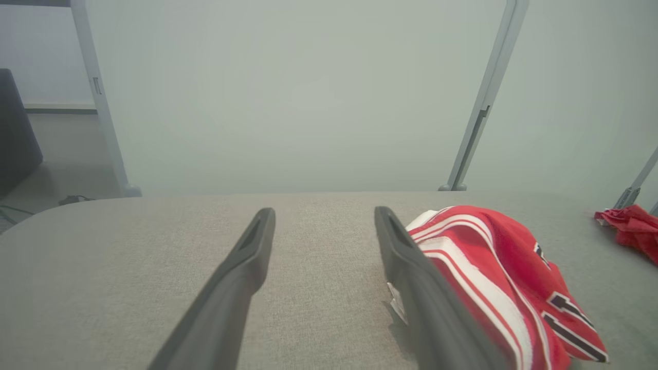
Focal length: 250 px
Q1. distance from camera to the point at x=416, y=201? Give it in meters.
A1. 0.44 m

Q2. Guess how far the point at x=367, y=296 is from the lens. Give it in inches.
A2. 10 in

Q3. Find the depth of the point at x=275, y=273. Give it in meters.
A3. 0.26 m

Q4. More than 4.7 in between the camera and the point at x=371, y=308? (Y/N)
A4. Y

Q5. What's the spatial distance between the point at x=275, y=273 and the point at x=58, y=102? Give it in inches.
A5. 109 in

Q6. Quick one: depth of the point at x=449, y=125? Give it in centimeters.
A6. 74 cm

